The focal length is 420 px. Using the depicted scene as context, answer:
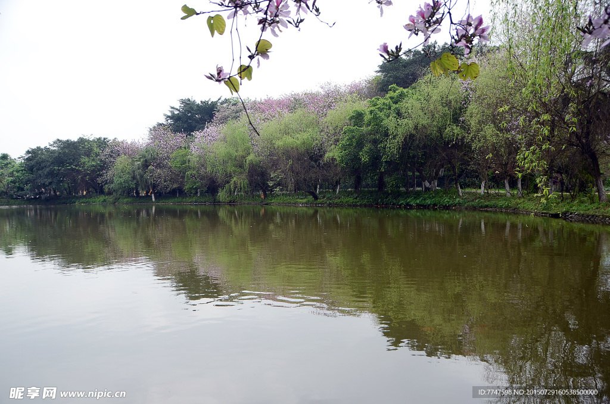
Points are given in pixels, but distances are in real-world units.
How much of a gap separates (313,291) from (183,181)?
4195 cm

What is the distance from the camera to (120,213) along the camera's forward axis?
31188mm

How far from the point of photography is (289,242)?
12.7 meters

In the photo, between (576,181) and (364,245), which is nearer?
(364,245)

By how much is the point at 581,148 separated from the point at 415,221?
668 centimetres

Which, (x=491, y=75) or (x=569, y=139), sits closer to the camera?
(x=569, y=139)

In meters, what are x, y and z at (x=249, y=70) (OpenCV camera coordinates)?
(-0.26, -0.62, 1.98)

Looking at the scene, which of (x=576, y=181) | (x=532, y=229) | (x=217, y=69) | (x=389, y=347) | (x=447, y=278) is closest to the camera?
(x=217, y=69)

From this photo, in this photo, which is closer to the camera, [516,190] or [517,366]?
[517,366]

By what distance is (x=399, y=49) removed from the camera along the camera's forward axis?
7.24ft

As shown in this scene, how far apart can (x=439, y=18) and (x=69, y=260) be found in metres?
11.1

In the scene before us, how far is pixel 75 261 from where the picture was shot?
1053 centimetres

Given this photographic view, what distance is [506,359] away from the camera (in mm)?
4242

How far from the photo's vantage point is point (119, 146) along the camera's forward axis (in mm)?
55281

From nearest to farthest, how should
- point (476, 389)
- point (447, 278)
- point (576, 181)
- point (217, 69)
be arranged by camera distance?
point (217, 69), point (476, 389), point (447, 278), point (576, 181)

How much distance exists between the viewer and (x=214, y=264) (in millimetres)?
9547

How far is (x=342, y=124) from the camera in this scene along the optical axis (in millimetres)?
32281

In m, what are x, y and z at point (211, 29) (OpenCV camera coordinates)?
(-0.42, -0.77, 1.88)

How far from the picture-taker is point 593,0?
12.1 m

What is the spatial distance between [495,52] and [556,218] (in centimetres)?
1055

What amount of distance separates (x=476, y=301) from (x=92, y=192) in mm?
62757

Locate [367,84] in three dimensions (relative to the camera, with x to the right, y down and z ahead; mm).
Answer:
(6258, -11768, 42125)

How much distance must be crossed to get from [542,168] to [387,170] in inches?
986
